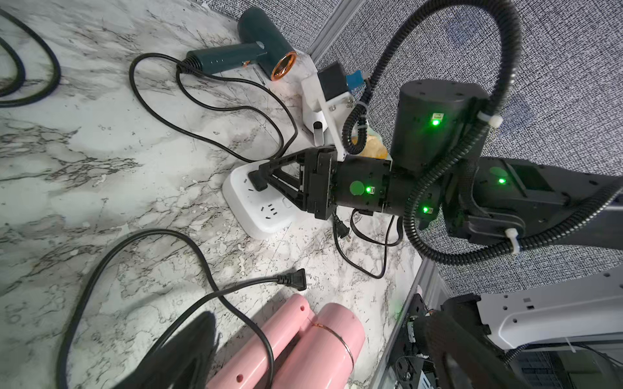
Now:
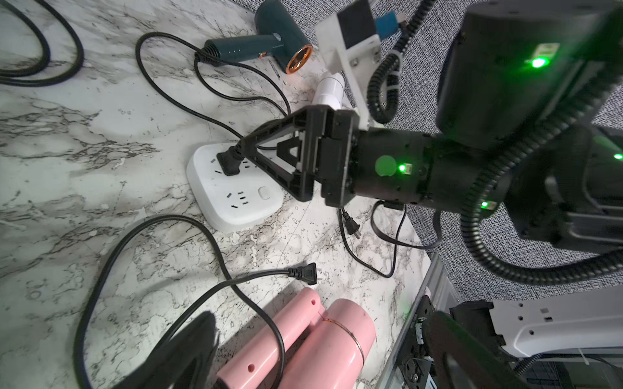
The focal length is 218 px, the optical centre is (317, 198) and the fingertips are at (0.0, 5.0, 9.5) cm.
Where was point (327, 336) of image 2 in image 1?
[317, 341]
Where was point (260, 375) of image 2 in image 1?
[249, 385]
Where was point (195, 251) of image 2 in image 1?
[181, 264]
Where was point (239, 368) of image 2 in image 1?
[227, 379]
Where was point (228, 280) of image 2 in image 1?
[215, 292]
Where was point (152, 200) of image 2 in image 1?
[135, 216]
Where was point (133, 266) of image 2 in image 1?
[117, 284]
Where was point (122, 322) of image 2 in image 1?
[107, 340]
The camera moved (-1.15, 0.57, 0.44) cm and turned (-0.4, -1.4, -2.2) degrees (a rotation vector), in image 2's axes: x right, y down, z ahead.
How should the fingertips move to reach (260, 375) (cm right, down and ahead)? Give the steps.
In image 1: (249, 385)
Lens distortion: small
Corrected for the turn = (249, 385) rotated by (0.4, 1.4, 2.2) degrees = (248, 378)
Parallax in x = 248 − 260 = -12 px
Pixels from centre = 248 − 317 = -69 px
Depth = (focal length × move right − pixels from centre × move ahead) ÷ parallax = (218 × (-1.15) − (-69) × 0.44) ÷ (-12) = (-250.7 − (-30.36)) ÷ (-12) = -220.34 ÷ (-12) = 18.4 cm
Right of the camera ≈ -4.9 cm
Down from the camera ≈ 14.1 cm
From the fingertips = (right, down, depth) − fingertips = (-4.9, 14.1, 18.4) − (0.0, 5.0, 9.5) = (-4.9, 9.1, 8.9) cm
Would the fingertips close on that exact spot? no
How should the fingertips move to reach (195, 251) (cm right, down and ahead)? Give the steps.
In image 1: (181, 264)
Lens distortion: small
Corrected for the turn = (181, 264) rotated by (0.4, 1.4, 2.2) degrees = (186, 256)
Parallax in x = 186 − 195 = -9 px, too small to triangulate
Estimated depth ≈ 22.4 cm
Right of the camera ≈ -12.6 cm
Down from the camera ≈ 5.1 cm
From the fingertips = (right, down, depth) − fingertips = (-12.6, 5.1, 22.4) − (0.0, 5.0, 9.5) = (-12.6, 0.1, 12.9) cm
Would the fingertips close on that exact spot? no
